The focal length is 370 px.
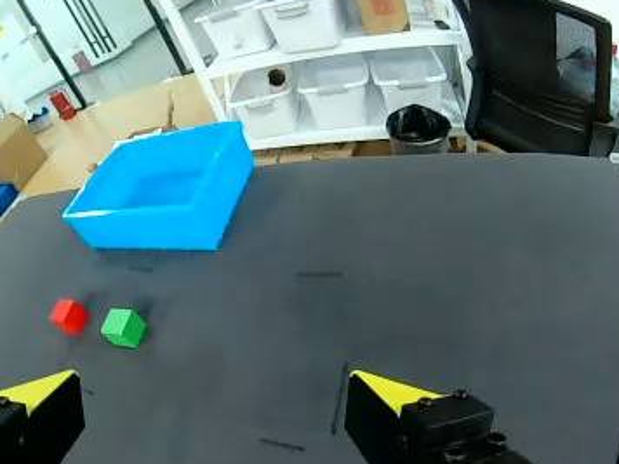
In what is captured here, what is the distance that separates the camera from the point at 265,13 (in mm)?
1183

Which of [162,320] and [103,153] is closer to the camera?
[162,320]

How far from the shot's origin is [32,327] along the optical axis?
1.235ft

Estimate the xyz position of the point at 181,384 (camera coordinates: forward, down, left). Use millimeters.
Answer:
(292, 137, 109)

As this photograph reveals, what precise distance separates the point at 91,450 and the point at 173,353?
129 millimetres

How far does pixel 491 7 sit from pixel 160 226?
0.905 m

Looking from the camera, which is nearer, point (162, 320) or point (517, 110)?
point (162, 320)

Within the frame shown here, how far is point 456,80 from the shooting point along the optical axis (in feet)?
4.822

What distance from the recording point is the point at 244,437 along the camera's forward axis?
24.9 centimetres

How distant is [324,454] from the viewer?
23.1cm

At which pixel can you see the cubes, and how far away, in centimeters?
[70,311], 34.8 centimeters

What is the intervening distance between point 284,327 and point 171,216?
0.544ft

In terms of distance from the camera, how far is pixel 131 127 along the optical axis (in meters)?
2.559

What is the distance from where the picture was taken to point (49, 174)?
2.477 metres

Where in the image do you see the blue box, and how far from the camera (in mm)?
[150,232], 397 mm

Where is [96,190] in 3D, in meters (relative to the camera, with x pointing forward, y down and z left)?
(0.467, -0.065, 0.304)

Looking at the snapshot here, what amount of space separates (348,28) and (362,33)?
96 mm

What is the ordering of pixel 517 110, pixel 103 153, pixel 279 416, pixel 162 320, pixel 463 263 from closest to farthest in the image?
1. pixel 279 416
2. pixel 463 263
3. pixel 162 320
4. pixel 517 110
5. pixel 103 153

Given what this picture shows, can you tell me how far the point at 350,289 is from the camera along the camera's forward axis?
32.9 centimetres
